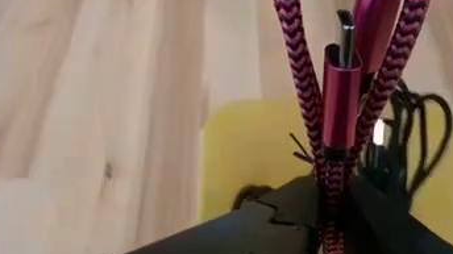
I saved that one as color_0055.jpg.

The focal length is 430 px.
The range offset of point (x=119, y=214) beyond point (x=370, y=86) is 182mm.
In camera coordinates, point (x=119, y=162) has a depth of 294mm.
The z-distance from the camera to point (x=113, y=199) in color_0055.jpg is 279mm.
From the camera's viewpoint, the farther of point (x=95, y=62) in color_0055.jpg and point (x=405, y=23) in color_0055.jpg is point (x=95, y=62) in color_0055.jpg.
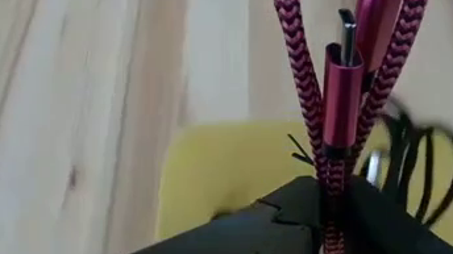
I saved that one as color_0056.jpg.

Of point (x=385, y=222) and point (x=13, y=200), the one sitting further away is point (x=13, y=200).
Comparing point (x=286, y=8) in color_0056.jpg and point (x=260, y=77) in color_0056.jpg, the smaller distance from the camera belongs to point (x=286, y=8) in color_0056.jpg.
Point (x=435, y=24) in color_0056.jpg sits 269mm from the camera.
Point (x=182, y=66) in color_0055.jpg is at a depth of 339mm.
